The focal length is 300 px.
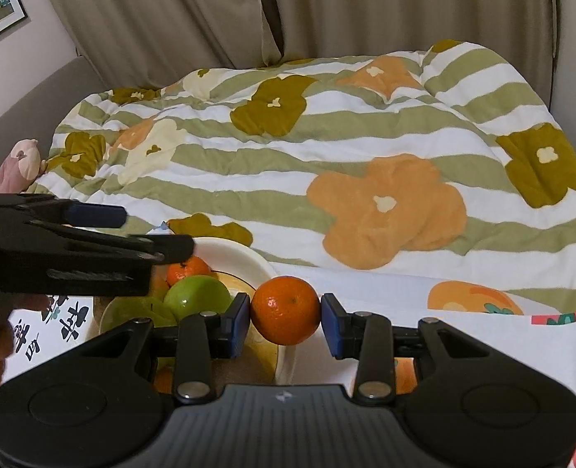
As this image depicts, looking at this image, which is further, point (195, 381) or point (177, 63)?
point (177, 63)

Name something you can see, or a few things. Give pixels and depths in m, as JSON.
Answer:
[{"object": "cloth", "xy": [526, 338], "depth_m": 0.169}]

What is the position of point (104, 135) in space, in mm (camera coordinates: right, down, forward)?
(-725, -387, 1025)

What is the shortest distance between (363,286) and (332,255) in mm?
232

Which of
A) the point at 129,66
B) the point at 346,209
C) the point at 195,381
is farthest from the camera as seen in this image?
the point at 129,66

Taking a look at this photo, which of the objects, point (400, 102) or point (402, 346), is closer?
point (402, 346)

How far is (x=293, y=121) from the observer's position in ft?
2.347

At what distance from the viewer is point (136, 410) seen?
4.7 centimetres

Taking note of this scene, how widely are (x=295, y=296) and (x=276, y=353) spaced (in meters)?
0.098

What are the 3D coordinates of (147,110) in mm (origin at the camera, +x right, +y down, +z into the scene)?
(-598, -524, 1146)

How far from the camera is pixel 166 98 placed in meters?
1.221

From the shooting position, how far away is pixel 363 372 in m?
0.066

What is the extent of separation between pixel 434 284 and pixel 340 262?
0.238 metres

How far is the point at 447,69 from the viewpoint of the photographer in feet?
2.264

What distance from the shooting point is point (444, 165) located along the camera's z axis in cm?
50.8

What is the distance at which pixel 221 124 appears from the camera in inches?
33.28

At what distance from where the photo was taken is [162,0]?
0.919 metres

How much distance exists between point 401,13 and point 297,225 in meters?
0.895
